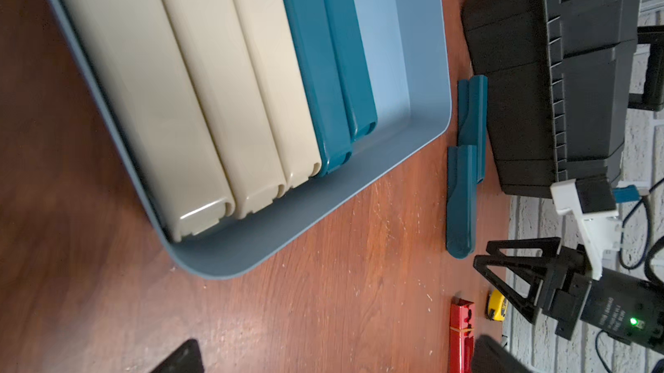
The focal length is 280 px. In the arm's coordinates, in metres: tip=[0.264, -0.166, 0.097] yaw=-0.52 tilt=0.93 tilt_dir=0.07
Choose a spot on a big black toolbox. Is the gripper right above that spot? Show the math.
Big black toolbox: pixel (551, 4)
Where the gripper would land: (226, 282)
Error right in the image ≈ 0.340 m
Error up in the image ≈ 0.248 m
Image right, in the arm's axes = (cos(yaw), sin(yaw)) = (cos(-0.52), sin(-0.52)) = (0.868, -0.497)
Image up, in the arm's axes = (-sin(yaw), cos(yaw)) = (0.497, 0.868)
Move = error right * image right + error up * image up = 0.340 * (0.868, -0.497) + 0.248 * (0.497, 0.868) = (0.418, 0.046) m
New position = tip + move = (0.264, -0.166) + (0.418, 0.046) = (0.682, -0.120) m
Length of the move = sqrt(0.418^2 + 0.046^2) = 0.421 m
Lined up (within 0.02 m)? 0.421 >= 0.02, so no
